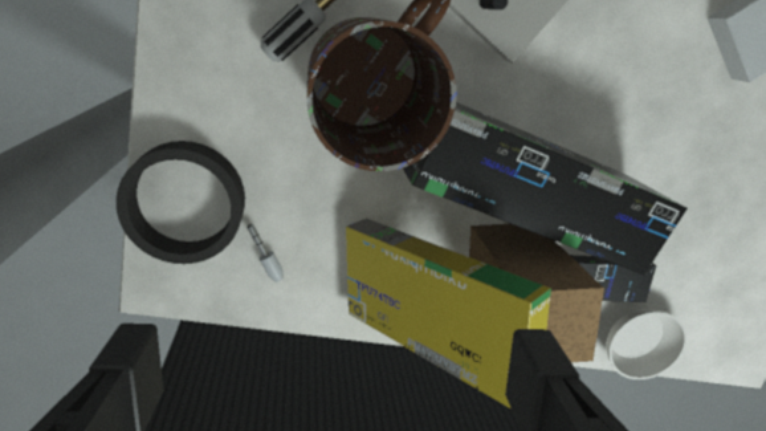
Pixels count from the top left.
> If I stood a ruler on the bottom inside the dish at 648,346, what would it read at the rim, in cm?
1.7
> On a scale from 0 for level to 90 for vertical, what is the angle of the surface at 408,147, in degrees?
90
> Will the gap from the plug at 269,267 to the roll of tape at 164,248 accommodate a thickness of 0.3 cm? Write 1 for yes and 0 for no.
1
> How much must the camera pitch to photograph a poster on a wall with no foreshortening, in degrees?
66
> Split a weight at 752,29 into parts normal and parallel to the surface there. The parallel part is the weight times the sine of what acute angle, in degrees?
0
